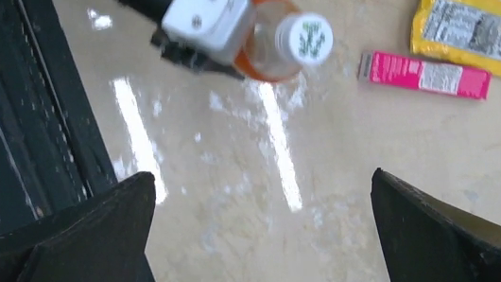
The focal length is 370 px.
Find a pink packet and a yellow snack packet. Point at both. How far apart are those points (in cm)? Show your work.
Pink packet: at (410, 73), depth ≈ 44.8 cm
Yellow snack packet: at (488, 15), depth ≈ 45.1 cm
Gap across the image ≈ 12.1 cm
Depth gap = 45.1 - 44.8 = 0.3 cm
Straight-line distance = sqrt(gap across the image^2 + depth gap^2) = sqrt(12.1^2 + 0.3^2) = 12.1 cm
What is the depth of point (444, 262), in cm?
8.4
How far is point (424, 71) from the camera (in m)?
0.451
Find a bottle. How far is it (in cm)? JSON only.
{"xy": [290, 39], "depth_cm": 21.0}
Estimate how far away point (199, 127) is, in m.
0.454
